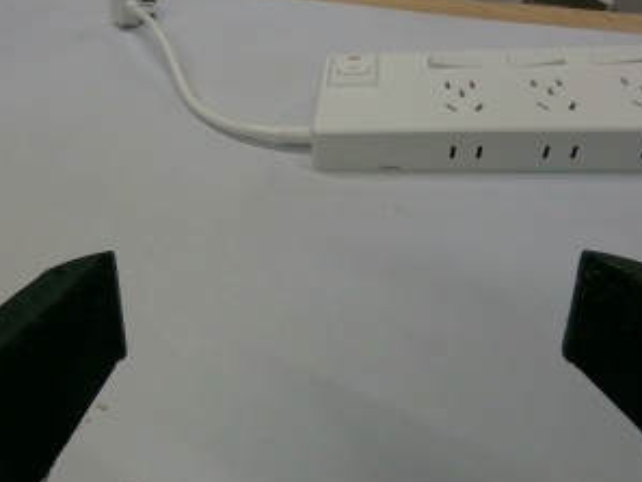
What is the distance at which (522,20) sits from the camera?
0.417 meters

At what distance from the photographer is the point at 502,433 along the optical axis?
150 mm

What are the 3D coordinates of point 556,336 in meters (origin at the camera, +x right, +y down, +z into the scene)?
(0.085, 0.034, 0.173)

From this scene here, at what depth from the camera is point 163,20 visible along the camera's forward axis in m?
0.426

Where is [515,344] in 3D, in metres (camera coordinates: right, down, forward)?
(0.069, 0.037, 0.172)

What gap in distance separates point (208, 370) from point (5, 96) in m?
0.303

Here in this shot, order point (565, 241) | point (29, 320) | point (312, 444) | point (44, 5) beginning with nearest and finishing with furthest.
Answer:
point (29, 320)
point (312, 444)
point (565, 241)
point (44, 5)

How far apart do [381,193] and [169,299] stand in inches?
4.41

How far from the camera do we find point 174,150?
27.2 centimetres

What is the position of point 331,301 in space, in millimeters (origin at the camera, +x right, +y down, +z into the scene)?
(4, 24, 189)

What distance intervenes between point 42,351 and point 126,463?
3.98 inches

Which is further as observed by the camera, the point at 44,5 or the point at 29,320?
the point at 44,5

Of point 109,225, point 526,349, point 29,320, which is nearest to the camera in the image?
point 29,320

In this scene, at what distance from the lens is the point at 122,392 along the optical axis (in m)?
0.165

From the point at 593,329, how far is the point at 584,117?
171 millimetres

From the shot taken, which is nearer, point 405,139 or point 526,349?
point 526,349

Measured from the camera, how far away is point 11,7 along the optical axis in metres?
0.490

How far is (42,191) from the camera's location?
25.2cm

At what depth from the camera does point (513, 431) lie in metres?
0.150

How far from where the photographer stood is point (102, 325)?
0.082 m

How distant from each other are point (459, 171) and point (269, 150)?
0.341 feet

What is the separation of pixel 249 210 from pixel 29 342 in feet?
0.555
